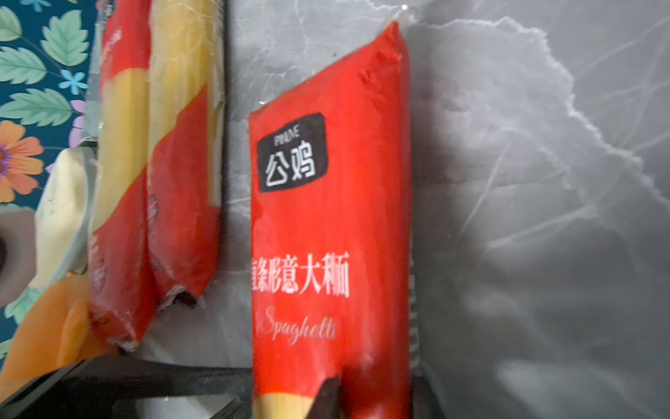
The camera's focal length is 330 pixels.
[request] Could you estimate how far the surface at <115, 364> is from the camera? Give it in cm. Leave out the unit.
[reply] 16.0
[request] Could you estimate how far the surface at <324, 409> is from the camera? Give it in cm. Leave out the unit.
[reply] 8.0
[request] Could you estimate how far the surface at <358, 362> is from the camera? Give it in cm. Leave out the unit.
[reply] 8.9
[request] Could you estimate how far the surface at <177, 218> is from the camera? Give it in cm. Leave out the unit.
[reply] 18.7
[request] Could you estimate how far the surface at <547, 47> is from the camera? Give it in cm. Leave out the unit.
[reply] 8.9
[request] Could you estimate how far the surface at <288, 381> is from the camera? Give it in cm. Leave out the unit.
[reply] 11.0
